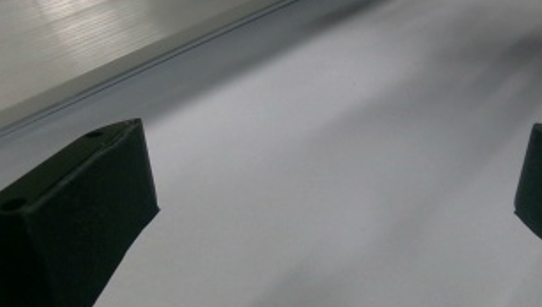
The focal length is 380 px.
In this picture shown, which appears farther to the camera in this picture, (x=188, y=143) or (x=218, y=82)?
(x=218, y=82)

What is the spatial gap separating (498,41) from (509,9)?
4.5cm

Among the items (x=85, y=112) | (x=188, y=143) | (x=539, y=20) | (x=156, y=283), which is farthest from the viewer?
(x=539, y=20)

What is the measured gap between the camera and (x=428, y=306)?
134 mm

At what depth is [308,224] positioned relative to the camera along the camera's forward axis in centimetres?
16.0

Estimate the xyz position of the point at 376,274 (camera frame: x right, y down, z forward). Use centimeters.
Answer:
(4.1, 4.6, 14.4)

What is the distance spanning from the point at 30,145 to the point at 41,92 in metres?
0.03

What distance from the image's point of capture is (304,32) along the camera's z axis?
25.3cm

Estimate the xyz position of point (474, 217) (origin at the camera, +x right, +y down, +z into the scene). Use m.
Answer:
(0.086, 0.027, 0.155)

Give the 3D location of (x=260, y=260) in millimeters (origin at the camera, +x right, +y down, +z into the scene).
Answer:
(-4, 42, 153)

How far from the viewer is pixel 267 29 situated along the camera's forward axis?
259 mm

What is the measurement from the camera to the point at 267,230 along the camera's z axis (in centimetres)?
16.1

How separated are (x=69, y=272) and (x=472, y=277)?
0.435 feet

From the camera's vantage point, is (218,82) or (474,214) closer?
(474,214)

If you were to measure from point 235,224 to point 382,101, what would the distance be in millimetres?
104

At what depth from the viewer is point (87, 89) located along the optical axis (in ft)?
0.72

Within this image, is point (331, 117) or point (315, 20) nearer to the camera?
point (331, 117)

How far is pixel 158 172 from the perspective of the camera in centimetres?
18.6

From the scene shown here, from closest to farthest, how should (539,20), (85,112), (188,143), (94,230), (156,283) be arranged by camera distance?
(94,230) → (156,283) → (188,143) → (85,112) → (539,20)

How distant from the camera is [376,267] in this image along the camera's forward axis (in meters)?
0.14

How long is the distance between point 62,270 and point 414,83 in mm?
194

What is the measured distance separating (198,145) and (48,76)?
0.09 meters

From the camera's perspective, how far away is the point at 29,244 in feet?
0.21
